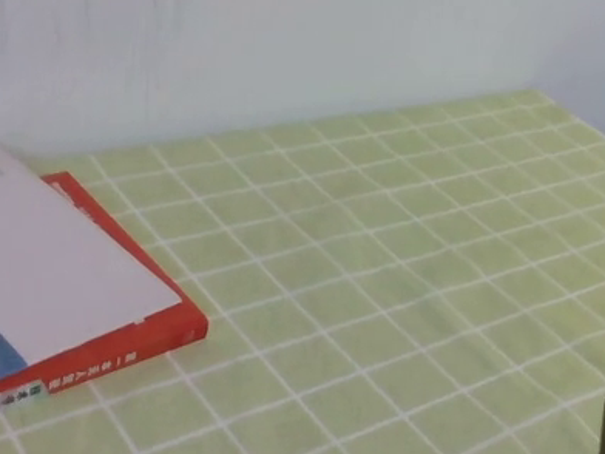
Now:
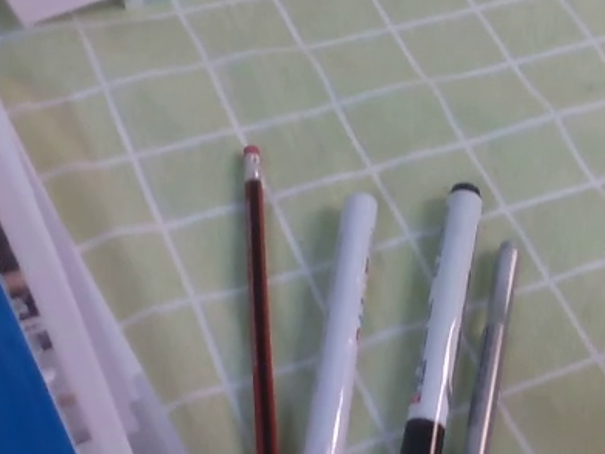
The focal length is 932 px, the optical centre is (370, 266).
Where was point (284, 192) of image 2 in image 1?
out of view
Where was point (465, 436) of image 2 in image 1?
out of view
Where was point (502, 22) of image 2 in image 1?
out of view
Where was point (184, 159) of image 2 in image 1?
out of view
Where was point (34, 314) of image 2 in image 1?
out of view
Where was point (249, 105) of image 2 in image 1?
out of view
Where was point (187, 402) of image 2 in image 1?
out of view
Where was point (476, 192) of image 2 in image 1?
out of view
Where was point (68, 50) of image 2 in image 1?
out of view
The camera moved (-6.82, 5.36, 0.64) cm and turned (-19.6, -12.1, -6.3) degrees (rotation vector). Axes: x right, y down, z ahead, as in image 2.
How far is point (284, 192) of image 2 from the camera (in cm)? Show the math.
In image 1: out of view, so can't triangulate
Depth by eye ≈ 40.0 cm
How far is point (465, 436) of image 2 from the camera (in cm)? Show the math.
In image 1: out of view, so can't triangulate
Depth by eye ≈ 35.0 cm
